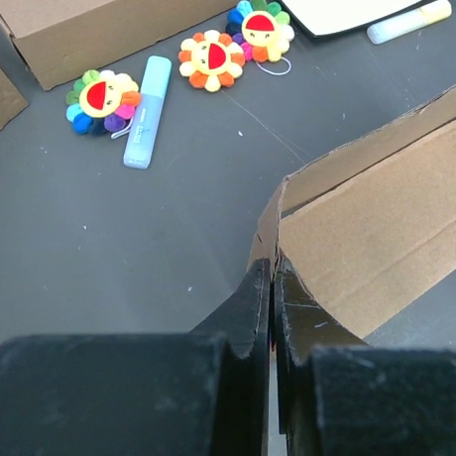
Q: Width of the blue marker please. No need to be exact.
A: About 2cm.
Q: Is the rainbow flower toy located at (x=103, y=99) small enough across to fit a 10cm opening?
A: yes
Q: Give your best guess for how wide the orange-and-yellow flower toy located at (x=211, y=58) is. No need to be exact.
A: Roughly 6cm.
Q: In this picture, how far from the camera is the rainbow flower toy located at (x=103, y=99)? No need to be exact.
A: About 36cm.
Q: Which one's nearer, the blue marker or the box located at (x=386, y=215)?
A: The nearer one is the box.
